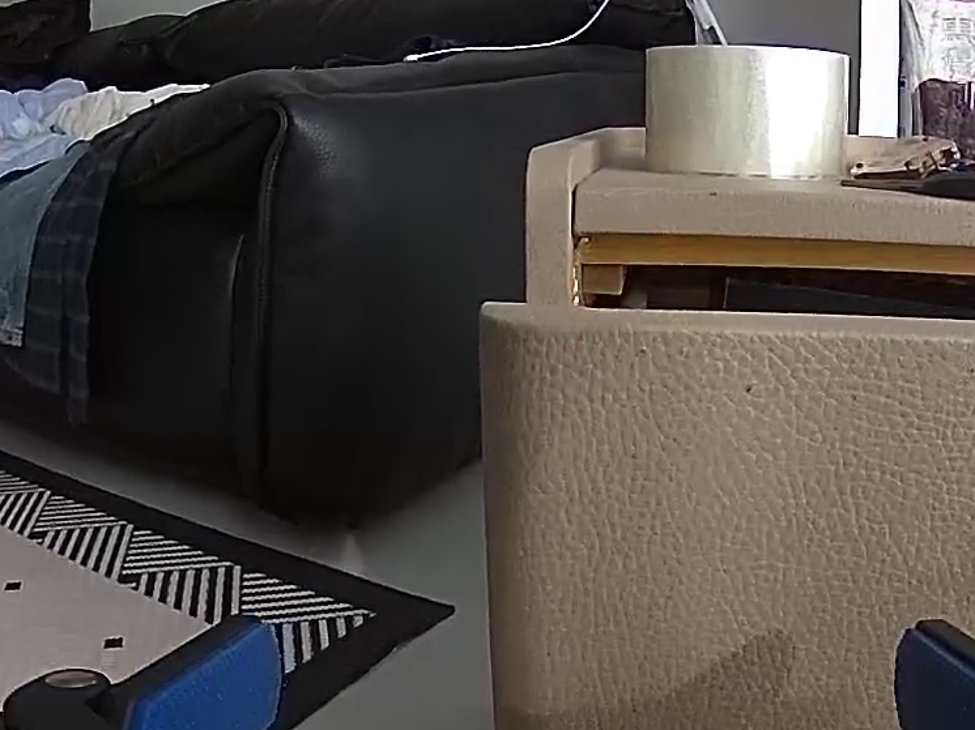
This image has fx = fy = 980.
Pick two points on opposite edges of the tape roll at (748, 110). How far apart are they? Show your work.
Physical size ≈ 8.8 cm
Edge pixels: (646, 107), (847, 115)
Apparent size = sqrt((847 - 646)^2 + (115 - 107)^2) = 201 px
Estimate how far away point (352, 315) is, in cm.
94.5
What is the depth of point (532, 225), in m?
0.344
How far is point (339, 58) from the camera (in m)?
1.818
